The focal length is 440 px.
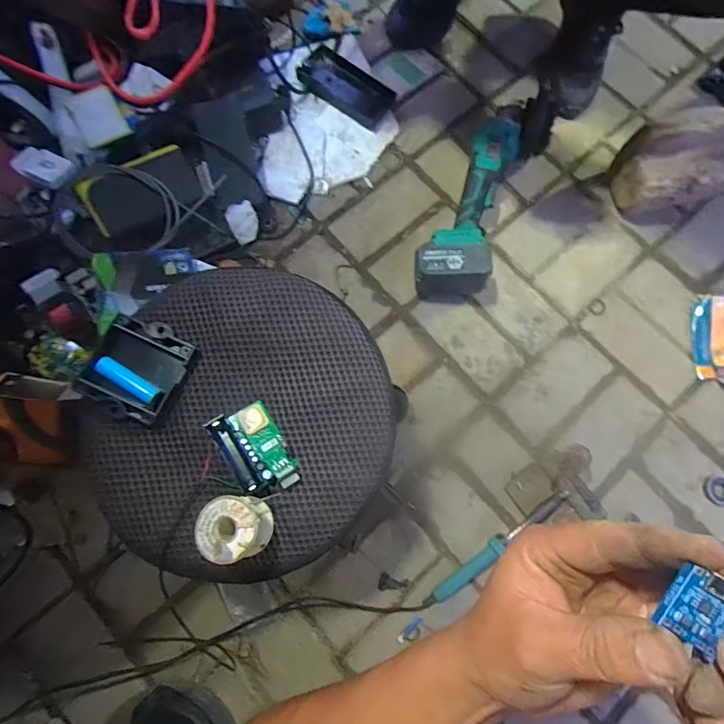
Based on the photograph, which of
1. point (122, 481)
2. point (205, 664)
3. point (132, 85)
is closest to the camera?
point (122, 481)

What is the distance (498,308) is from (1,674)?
2.787ft

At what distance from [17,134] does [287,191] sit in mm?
413

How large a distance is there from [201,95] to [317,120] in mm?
199

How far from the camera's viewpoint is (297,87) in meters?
0.79

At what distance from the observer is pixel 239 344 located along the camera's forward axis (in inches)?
18.57

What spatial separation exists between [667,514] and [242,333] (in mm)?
641

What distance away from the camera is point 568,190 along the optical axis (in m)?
0.78

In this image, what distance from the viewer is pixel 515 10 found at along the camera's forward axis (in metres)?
0.87

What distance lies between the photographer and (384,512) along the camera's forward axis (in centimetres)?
63.7

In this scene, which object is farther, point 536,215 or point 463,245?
point 536,215

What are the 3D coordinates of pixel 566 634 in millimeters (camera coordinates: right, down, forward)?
(83, 111, 181)

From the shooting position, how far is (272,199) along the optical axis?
744 mm

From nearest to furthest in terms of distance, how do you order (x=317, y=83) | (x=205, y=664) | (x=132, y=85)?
1. (x=205, y=664)
2. (x=132, y=85)
3. (x=317, y=83)

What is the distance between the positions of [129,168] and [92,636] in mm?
658

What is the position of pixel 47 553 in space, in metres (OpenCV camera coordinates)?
(-0.434, 0.264, 0.613)

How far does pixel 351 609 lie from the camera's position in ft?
2.01

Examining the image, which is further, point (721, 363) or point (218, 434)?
point (721, 363)

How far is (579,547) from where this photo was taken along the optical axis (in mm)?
195

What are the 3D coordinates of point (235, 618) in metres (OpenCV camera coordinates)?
(-0.171, 0.348, 0.603)

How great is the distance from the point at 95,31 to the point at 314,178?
1.224ft

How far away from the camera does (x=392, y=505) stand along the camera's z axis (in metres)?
0.64

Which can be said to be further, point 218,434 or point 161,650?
point 161,650
